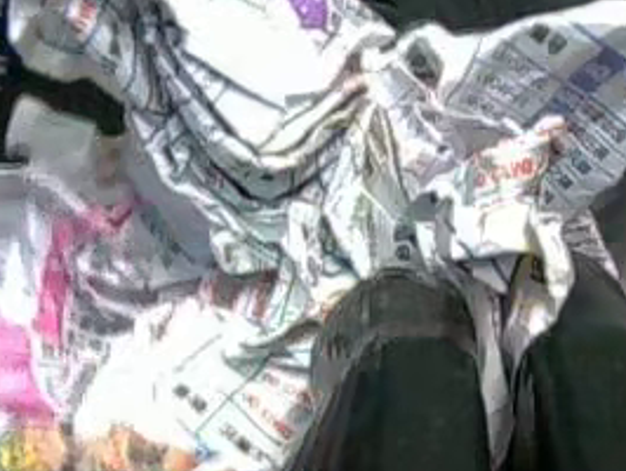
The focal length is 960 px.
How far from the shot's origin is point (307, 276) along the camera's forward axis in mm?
110

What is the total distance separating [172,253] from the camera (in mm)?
124

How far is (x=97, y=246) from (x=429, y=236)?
5.7cm

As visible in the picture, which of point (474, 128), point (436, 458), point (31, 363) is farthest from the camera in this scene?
point (31, 363)

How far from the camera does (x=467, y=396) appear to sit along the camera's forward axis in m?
0.065

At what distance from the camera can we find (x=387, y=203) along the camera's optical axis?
10.0 centimetres

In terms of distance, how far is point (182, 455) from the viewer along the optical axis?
4.13 inches

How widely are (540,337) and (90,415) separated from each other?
0.061 metres

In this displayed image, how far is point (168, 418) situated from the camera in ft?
0.356

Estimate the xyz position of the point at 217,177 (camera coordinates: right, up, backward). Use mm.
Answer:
(-11, 7, -117)

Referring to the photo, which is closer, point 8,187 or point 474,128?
point 474,128

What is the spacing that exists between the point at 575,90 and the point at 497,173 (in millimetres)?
16

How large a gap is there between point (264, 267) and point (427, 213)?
2.8 cm

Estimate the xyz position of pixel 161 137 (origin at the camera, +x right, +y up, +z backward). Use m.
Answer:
(-0.019, 0.012, -0.120)

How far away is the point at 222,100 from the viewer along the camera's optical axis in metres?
0.114

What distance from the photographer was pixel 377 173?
0.340ft

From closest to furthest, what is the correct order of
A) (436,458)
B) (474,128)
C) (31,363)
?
(436,458) < (474,128) < (31,363)

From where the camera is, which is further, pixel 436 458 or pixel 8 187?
pixel 8 187

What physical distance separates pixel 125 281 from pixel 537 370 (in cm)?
7.0

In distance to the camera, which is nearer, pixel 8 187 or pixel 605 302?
pixel 605 302

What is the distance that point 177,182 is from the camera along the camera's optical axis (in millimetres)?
120

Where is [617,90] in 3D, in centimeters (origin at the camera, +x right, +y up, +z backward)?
(3.2, 1.5, -9.7)
